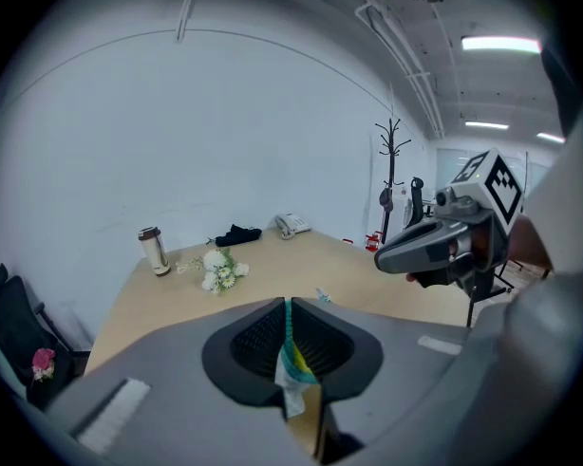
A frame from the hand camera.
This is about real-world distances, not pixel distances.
> Calculate the distance from the point at (348, 196) to the point at (367, 225). Don't use digits.
fifty-seven centimetres
> how much farther is the point at (348, 196) compared to the point at (258, 102)
Don't use digits.
sixty-five centimetres
> I'd like the distance from the camera to the point at (225, 238). Don't use digits.
seventy-three centimetres
> Does the point at (169, 303) sit beyond the 67 centimetres mark from the camera?
no
> What's the depth to the point at (367, 225)? Don't use digits.
one hundred sixty-five centimetres
> Which lies at a shorter distance from the camera: the point at (197, 301) or the point at (197, 170)?
the point at (197, 301)
> Straight-line distance, the point at (169, 303) to the point at (197, 170)? Don't use digits.
sixty-two centimetres
